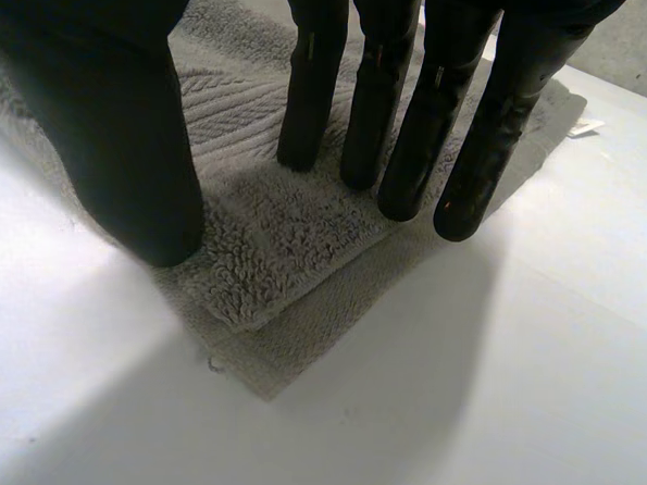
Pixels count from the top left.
Relative to the camera, the spot at pixel x=562, y=472 sits at a depth of 4 in.
The distance of the spot at pixel x=77, y=318 from the spot at pixel x=641, y=258 is about 8 in.
The depth of the spot at pixel x=142, y=480 is 3 in.
The camera's distance to the spot at pixel x=577, y=331 comes out to 5 in.
Judging by eye, the spot at pixel x=169, y=357 is 4 in from the camera.
From where the picture was taken, the spot at pixel x=641, y=258 is about 7 in away.
